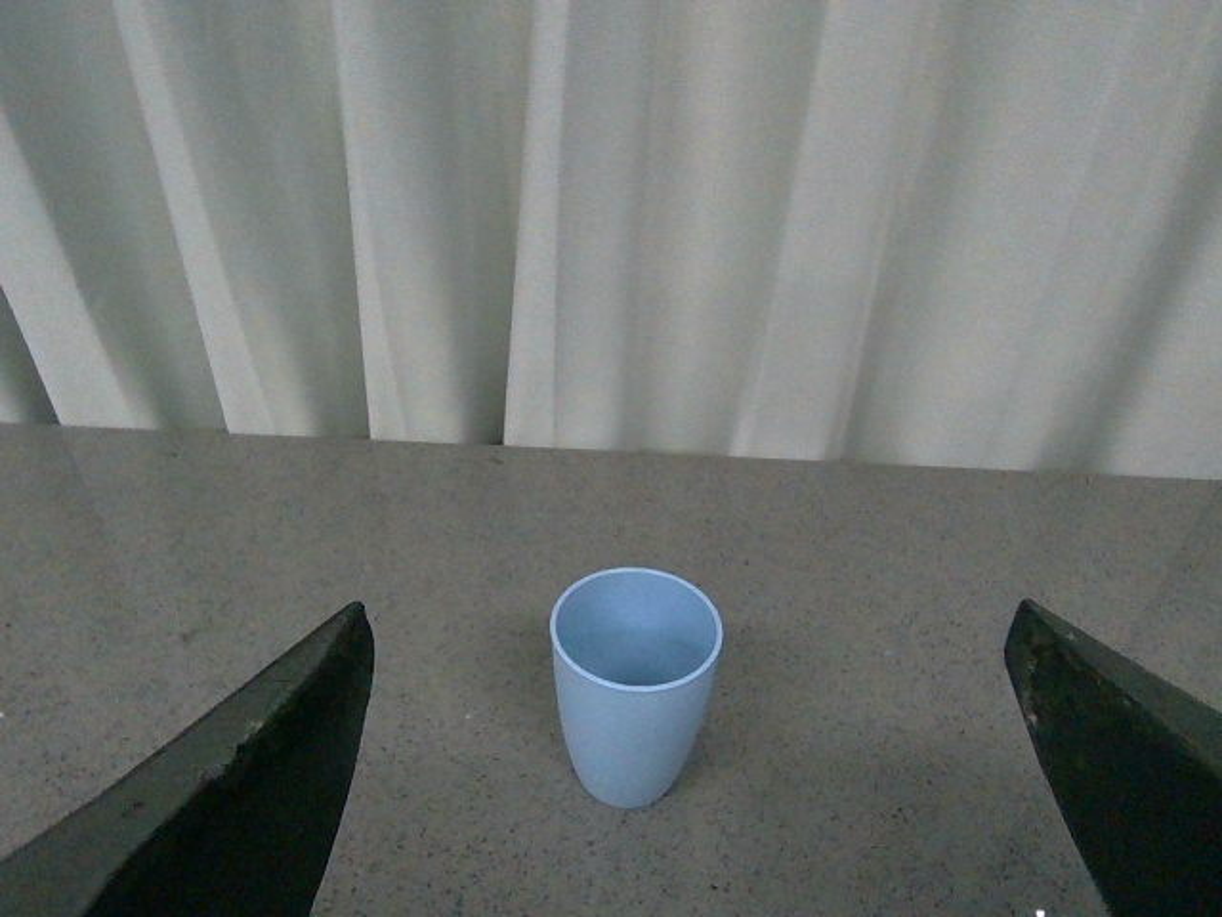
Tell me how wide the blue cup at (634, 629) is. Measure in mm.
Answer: 68 millimeters
